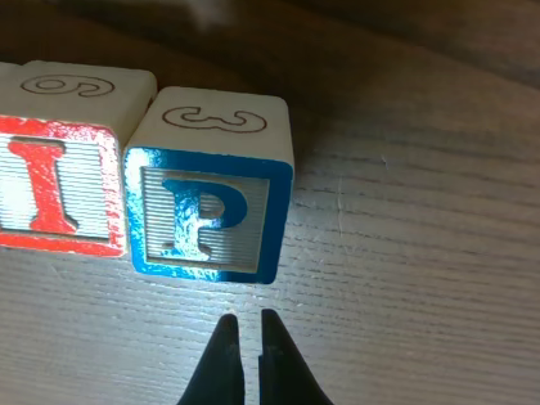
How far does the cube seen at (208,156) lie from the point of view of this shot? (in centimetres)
The camera is 7.1 cm from the cube seen at (208,156).
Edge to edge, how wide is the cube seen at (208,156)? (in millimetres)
29 mm wide.
